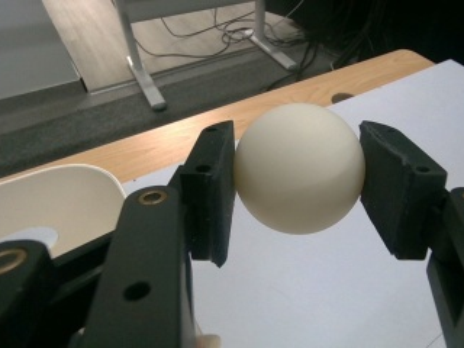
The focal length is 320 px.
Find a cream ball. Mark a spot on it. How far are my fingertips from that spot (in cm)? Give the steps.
Where the fingertips would meet: at (290, 160), depth ≈ 10.8 cm
Cream ball: at (299, 168), depth ≈ 9.8 cm
Forward = object depth - fingertip depth = 9.8 - 10.8 = -1.0 cm
Right of the fingertips ≈ 0.2 cm
Down from the fingertips ≈ 0.3 cm
Distance = √(forward² + right² + down²) = √((-1.0)² + 0.2² + 0.3²) = 1.1 cm
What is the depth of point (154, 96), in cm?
153.3
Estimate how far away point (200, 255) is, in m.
0.089
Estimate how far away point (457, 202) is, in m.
0.076
